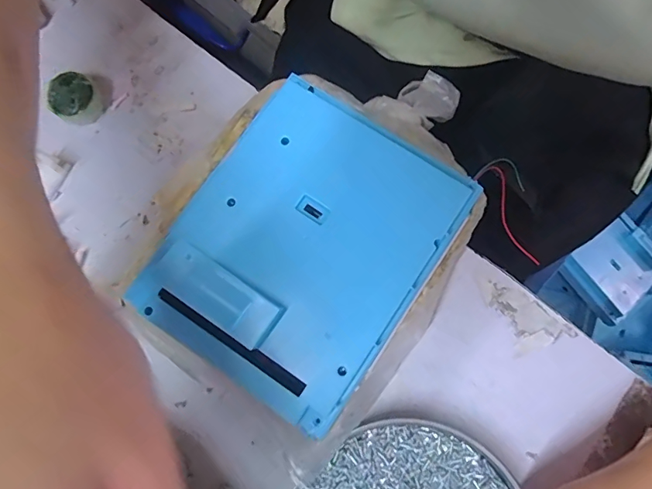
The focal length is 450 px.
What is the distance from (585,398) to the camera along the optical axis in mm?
272

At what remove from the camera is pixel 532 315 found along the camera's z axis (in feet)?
0.927

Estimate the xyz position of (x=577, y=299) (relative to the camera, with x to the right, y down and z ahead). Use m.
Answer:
(0.398, 0.086, 0.705)

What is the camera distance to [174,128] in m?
0.308

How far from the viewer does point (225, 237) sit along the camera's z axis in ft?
0.758

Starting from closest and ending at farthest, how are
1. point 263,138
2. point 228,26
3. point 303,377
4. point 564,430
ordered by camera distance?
point 303,377 → point 263,138 → point 564,430 → point 228,26

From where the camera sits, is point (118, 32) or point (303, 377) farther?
point (118, 32)

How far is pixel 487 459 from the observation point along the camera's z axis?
0.252 meters

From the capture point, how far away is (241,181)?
238 millimetres

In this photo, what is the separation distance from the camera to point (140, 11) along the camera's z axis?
326mm

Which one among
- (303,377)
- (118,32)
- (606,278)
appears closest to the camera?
(303,377)

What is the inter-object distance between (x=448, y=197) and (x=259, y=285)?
11.0cm

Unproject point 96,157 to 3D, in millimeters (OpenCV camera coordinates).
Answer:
(-155, -59, 301)

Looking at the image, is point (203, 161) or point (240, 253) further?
point (203, 161)

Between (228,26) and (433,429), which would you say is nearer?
(433,429)

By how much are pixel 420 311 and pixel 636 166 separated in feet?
0.929

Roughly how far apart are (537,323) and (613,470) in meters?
0.093

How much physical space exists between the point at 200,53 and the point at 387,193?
0.183 metres

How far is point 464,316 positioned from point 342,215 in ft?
0.360

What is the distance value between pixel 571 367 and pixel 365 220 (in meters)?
0.163

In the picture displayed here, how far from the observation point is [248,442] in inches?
10.65

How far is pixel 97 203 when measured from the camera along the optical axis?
0.294m

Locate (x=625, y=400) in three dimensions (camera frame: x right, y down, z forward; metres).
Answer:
(0.183, 0.096, 0.273)
